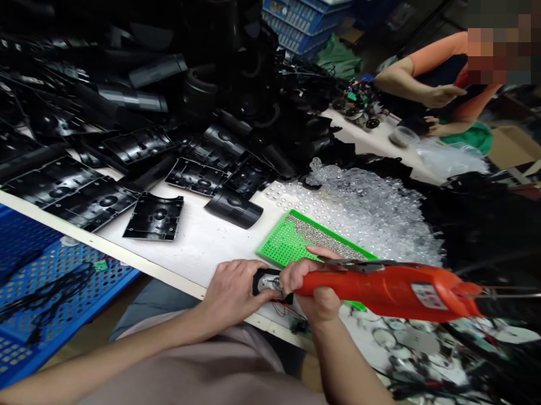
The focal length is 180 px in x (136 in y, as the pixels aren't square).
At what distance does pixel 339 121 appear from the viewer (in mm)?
769

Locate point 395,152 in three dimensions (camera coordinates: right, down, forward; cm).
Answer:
(50.8, -27.2, 82.5)

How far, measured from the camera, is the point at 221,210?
0.344 meters

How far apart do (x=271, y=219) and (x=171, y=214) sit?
0.213 metres

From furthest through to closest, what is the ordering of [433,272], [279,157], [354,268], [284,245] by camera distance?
[279,157]
[284,245]
[354,268]
[433,272]

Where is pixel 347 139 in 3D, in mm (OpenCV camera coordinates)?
(304, -335, 778)

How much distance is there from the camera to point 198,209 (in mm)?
351

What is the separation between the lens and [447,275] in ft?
0.433

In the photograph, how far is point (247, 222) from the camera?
1.187 feet

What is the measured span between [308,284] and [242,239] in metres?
0.183

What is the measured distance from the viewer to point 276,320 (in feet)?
1.037

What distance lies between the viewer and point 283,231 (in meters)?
0.397

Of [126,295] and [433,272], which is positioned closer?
[433,272]

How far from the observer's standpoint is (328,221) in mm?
476

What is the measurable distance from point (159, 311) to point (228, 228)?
279 mm

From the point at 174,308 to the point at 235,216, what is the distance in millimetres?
294

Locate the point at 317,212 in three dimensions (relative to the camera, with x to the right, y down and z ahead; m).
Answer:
(0.118, 0.036, 0.480)

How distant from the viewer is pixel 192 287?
10.98 inches

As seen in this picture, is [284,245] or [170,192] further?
[284,245]

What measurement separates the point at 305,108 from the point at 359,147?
0.361 meters

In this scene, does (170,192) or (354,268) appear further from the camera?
(170,192)

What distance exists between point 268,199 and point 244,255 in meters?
0.177

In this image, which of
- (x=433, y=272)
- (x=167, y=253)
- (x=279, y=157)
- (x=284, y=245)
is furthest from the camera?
(x=279, y=157)
